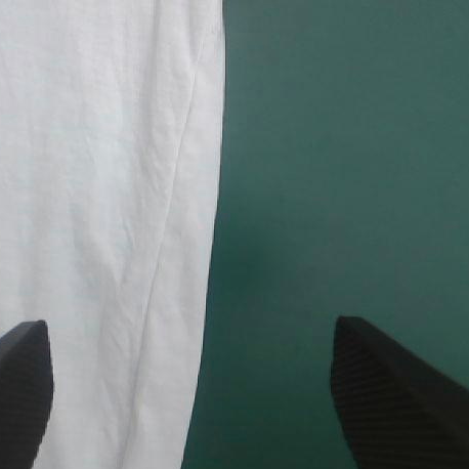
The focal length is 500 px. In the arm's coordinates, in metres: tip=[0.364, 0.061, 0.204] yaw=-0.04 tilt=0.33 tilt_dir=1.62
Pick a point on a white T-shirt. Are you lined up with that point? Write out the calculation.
White T-shirt: pixel (36, 138)
Where the gripper would land: (189, 280)
Offset right in the picture ≈ -0.074 m
Offset up in the picture ≈ 0.066 m
Picture right, in the arm's axes = (cos(yaw), sin(yaw)) = (cos(-0.04), sin(-0.04)) = (0.999, -0.040)
Picture up, in the arm's axes = (-sin(yaw), cos(yaw)) = (0.040, 0.999)
Move = offset right × picture right + offset up × picture up = -0.074 × (0.999, -0.040) + 0.066 × (0.040, 0.999) = (-0.071, 0.069) m
Goal = tip + move = (0.364, 0.061) + (-0.071, 0.069) = (0.293, 0.130) m
Length of the move = √((-0.071)² + 0.069²) = 0.099 m
Lined up (within 0.02 m)? 0.099 ≥ 0.02, so no
